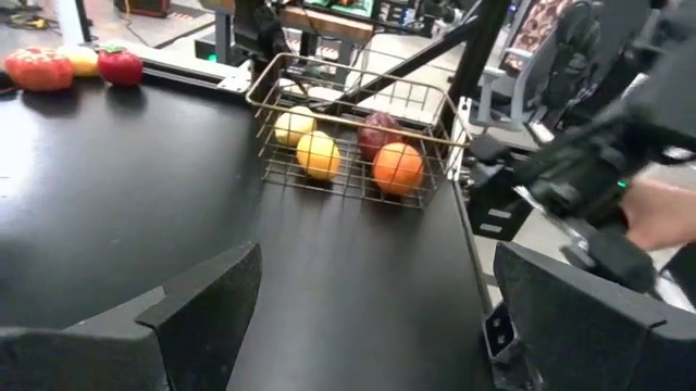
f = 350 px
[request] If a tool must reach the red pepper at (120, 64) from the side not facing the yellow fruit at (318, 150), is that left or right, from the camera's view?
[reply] left
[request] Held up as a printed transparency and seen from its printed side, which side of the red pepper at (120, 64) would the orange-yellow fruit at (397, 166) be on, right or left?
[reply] right
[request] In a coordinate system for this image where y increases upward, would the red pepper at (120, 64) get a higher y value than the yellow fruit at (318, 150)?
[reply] yes
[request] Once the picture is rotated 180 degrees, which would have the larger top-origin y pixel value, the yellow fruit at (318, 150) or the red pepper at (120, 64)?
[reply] the red pepper
